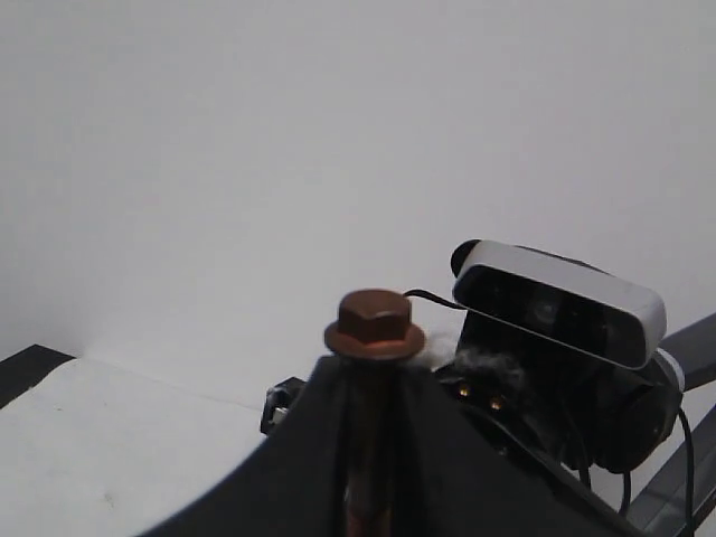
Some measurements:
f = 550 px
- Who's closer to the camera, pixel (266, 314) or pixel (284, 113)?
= pixel (284, 113)
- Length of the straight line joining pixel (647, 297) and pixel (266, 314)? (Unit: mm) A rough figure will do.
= 532
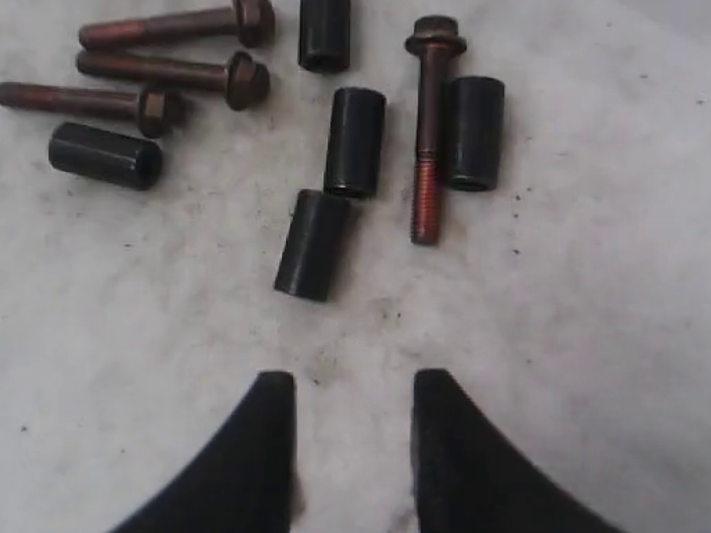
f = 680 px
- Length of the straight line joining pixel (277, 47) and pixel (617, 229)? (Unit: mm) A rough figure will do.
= 125
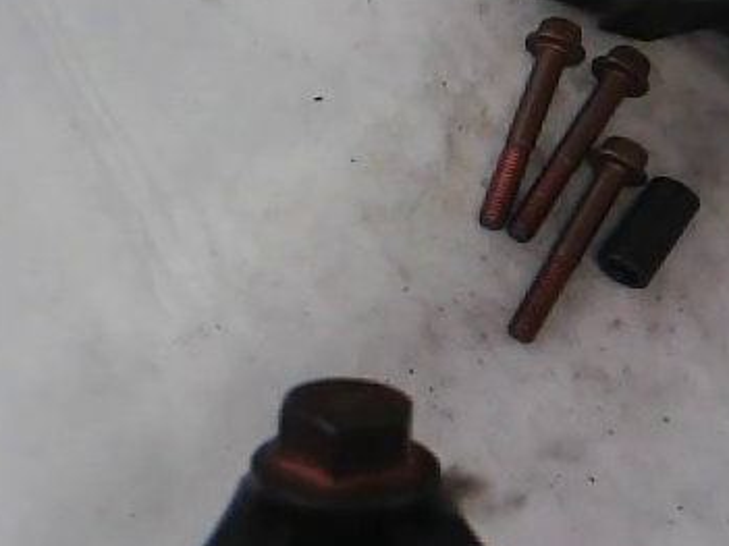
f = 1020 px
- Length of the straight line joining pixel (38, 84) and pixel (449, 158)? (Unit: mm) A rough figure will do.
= 141
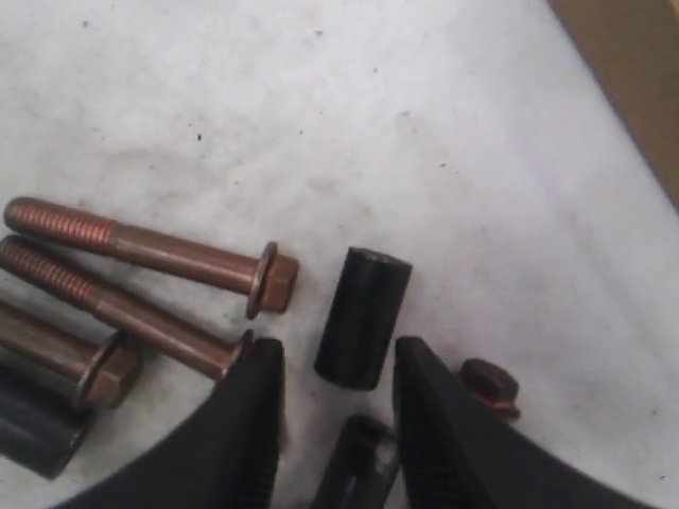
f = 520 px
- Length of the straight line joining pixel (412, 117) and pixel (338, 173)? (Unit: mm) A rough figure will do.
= 26
